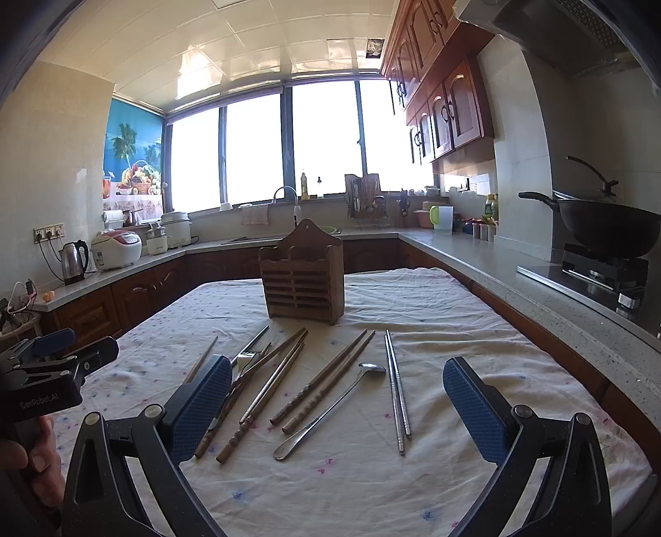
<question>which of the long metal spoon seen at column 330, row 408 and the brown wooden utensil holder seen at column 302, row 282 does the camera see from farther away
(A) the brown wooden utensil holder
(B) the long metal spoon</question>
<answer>A</answer>
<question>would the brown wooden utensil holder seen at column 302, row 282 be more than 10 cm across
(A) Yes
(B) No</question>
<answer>A</answer>
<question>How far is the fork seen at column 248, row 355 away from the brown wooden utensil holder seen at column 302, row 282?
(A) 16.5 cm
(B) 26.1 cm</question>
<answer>A</answer>
